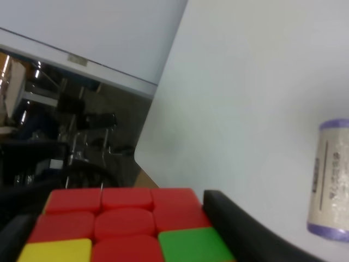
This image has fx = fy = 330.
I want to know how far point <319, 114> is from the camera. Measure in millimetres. Estimated at 421 millimetres.
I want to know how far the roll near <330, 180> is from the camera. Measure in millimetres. Estimated at 347 millimetres.
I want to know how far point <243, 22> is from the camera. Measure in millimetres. Estimated at 603 millimetres.
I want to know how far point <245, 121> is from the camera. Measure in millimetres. Estimated at 532 millimetres.
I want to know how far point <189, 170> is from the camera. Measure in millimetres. Estimated at 634 millimetres.
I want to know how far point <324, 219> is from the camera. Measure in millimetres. Estimated at 340 millimetres.
